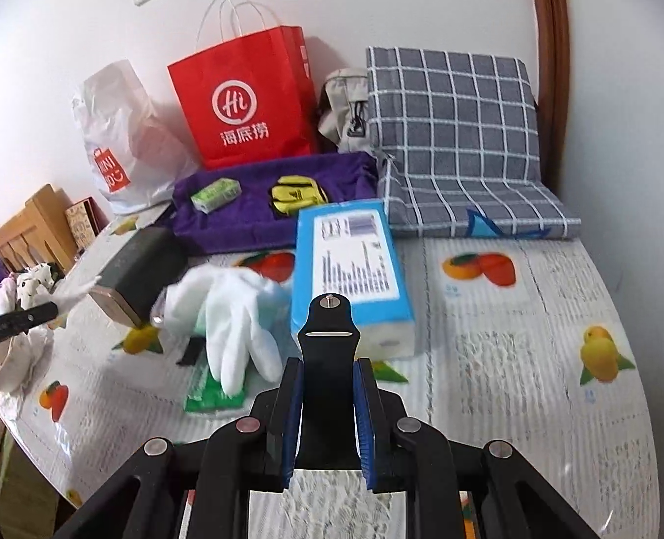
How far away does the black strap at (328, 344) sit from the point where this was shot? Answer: 0.100 m or so.
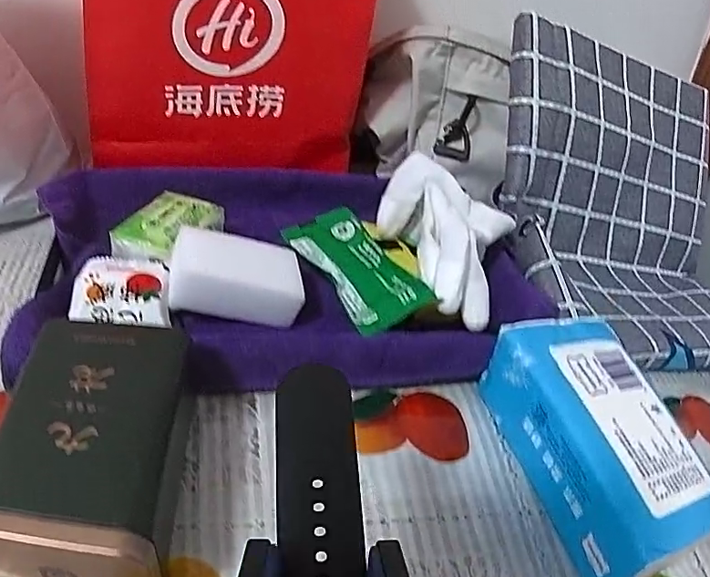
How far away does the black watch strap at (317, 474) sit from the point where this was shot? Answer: 0.132 m or so.
